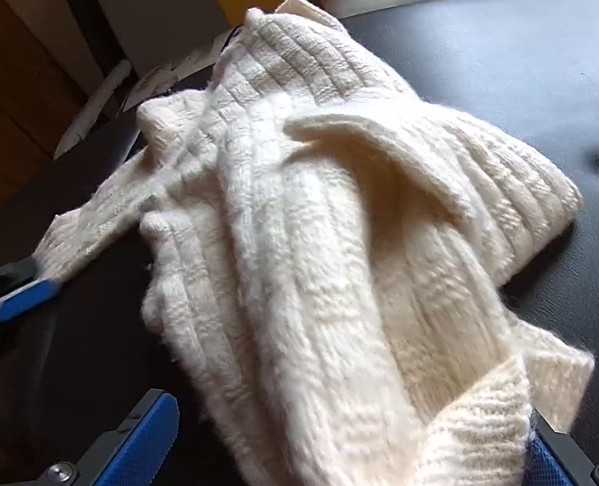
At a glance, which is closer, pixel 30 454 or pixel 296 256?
pixel 296 256

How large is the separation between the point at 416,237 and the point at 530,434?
0.263ft

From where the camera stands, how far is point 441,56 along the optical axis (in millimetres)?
291

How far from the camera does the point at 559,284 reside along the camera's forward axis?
0.16m

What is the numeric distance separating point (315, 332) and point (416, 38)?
333 millimetres

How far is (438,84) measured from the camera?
10.65 inches

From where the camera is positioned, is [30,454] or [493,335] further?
[30,454]

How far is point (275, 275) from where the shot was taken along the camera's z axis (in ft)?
0.41

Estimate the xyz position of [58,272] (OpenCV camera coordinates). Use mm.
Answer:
(-248, 24, 330)

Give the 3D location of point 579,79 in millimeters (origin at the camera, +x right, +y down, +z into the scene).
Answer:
(212, -135, 214)

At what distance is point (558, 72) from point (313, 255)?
26.5cm

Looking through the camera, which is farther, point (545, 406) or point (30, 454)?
point (30, 454)

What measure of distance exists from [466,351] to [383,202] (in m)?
0.07

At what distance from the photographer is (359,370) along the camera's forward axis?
10.5 cm

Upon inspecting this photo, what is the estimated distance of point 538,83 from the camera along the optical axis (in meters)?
0.23

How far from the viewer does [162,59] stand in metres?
1.01

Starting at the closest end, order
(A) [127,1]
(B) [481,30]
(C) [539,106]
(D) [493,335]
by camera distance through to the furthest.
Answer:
(D) [493,335]
(C) [539,106]
(B) [481,30]
(A) [127,1]

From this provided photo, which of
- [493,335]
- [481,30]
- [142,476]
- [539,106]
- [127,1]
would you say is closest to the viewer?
[142,476]

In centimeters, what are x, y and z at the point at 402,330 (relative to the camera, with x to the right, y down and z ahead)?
(3.6, 3.0, 12.5)

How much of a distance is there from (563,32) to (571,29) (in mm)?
12

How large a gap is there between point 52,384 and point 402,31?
0.48 metres

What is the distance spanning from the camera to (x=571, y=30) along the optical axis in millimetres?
248

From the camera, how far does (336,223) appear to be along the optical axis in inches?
5.24
